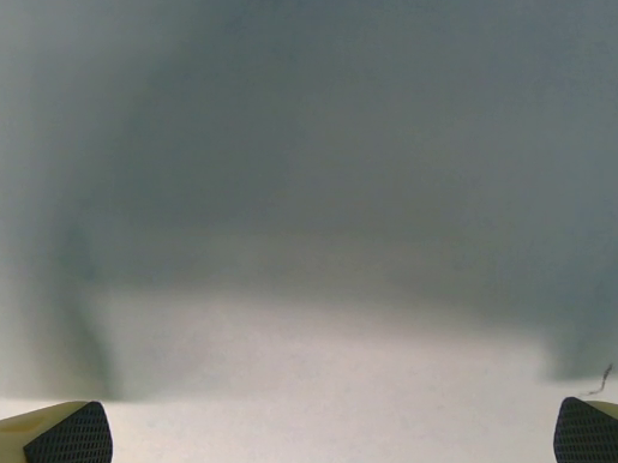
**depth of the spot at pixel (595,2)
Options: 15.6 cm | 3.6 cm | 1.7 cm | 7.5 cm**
7.5 cm

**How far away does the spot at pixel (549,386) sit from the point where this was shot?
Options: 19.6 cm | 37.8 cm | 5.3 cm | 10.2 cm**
10.2 cm

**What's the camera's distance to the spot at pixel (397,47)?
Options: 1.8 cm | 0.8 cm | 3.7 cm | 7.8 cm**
7.8 cm

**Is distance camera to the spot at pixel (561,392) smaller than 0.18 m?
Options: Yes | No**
Yes

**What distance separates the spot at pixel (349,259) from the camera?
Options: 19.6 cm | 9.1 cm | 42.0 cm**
9.1 cm

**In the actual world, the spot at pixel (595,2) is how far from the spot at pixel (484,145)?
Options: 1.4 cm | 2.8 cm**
2.8 cm

